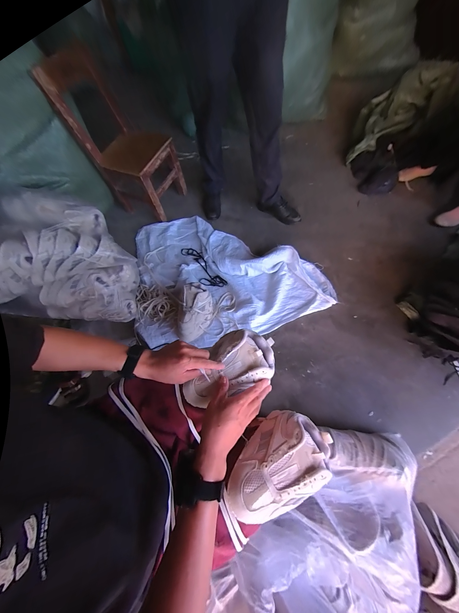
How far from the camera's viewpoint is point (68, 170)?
80.9cm

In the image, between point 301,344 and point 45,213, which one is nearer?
point 45,213

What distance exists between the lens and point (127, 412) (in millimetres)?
415

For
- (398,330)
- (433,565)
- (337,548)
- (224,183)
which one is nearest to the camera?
(337,548)

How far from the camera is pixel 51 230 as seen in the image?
25.96 inches

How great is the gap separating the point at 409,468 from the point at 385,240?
97.8cm

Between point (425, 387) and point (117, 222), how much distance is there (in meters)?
1.604

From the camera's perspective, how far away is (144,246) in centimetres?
108.1

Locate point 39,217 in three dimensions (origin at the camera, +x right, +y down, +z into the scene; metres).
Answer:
(-0.632, -0.296, 0.668)

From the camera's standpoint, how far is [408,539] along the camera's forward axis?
0.554 meters

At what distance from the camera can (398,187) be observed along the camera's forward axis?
113.5 centimetres

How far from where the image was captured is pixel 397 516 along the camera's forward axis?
1.865ft

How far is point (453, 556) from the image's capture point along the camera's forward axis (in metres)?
0.571

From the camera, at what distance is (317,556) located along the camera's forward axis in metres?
0.490

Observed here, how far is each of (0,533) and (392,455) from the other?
86.6cm

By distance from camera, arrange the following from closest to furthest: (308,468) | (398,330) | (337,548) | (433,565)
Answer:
1. (308,468)
2. (337,548)
3. (433,565)
4. (398,330)

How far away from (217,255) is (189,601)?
3.298 feet

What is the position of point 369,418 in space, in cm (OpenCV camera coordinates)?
(54.3, 43.4, 78.3)

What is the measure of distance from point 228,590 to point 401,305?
1.137m

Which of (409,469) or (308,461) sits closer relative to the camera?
(308,461)

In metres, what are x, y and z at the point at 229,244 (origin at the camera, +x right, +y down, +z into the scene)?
(-0.003, -0.325, 1.066)

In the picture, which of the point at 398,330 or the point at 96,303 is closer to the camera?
the point at 96,303

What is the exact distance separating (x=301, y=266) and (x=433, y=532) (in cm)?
99.6
